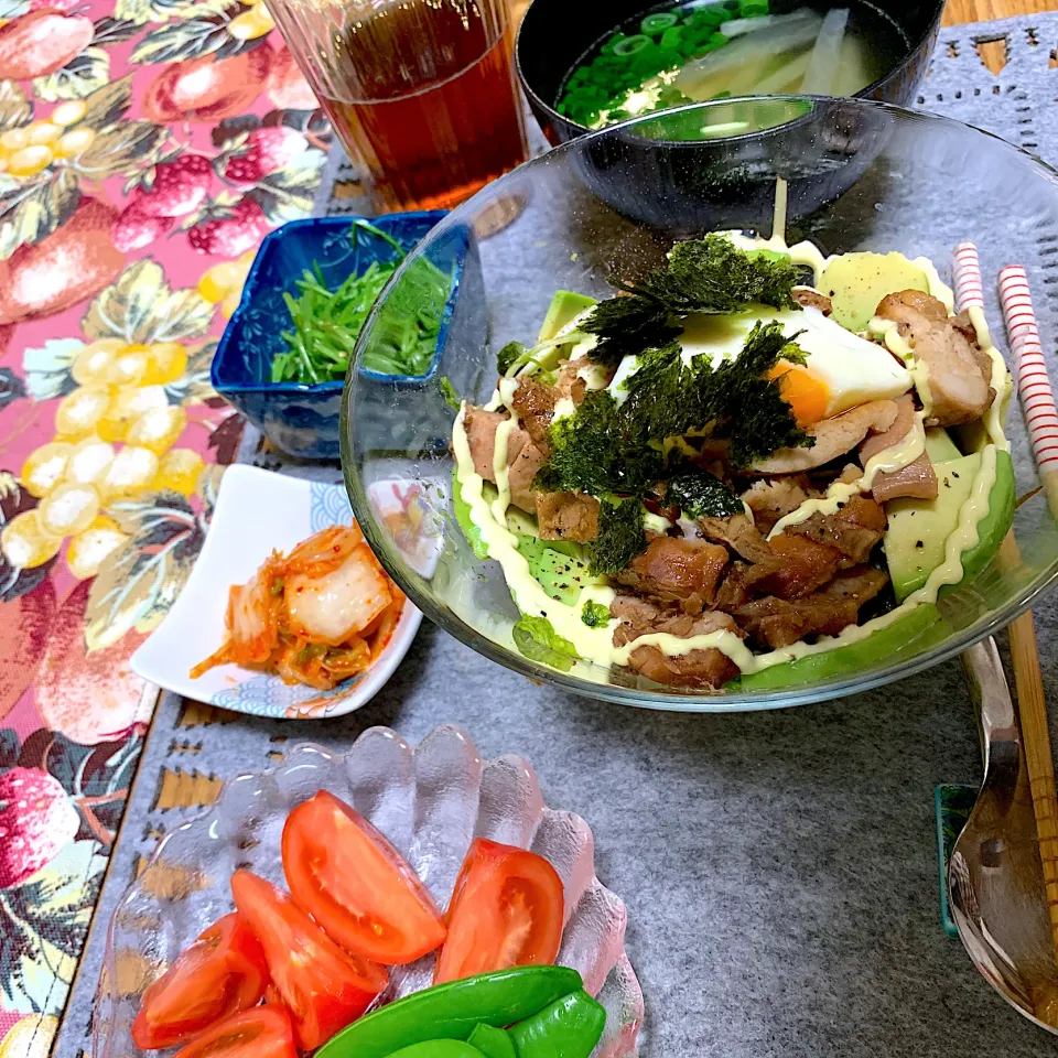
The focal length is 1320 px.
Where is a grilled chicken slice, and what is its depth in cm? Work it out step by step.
Pixel: (812, 610)
Endpoints: (747, 632), (887, 582)
Apparent size = √((887 − 747)² + (632 − 582)²) = 149 px
Physical size ≈ 3.9 cm
Distance = focal length × physical size / apparent size = 1320 × 3.9 / 149 = 34.6 cm
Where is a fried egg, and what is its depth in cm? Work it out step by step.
Pixel: (823, 366)
Endpoints: (684, 324), (909, 388)
Apparent size = √((909 − 684)² + (388 − 324)²) = 234 px
Physical size ≈ 6.4 cm
Distance = focal length × physical size / apparent size = 1320 × 6.4 / 234 = 36.1 cm
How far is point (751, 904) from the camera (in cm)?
36.9
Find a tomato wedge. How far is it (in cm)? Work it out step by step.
Pixel: (306, 963)
Endpoints: (236, 871), (351, 1021)
Apparent size = √((351 − 236)² + (1021 − 871)²) = 189 px
Physical size ≈ 5.1 cm
Distance = focal length × physical size / apparent size = 1320 × 5.1 / 189 = 35.6 cm
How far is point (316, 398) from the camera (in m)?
0.442
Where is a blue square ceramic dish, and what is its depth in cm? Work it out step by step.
Pixel: (270, 316)
Endpoints: (252, 422), (371, 217)
Apparent size = √((371 − 252)² + (422 − 217)²) = 237 px
Physical size ≈ 8.7 cm
Distance = focal length × physical size / apparent size = 1320 × 8.7 / 237 = 48.5 cm
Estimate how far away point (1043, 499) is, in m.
0.346
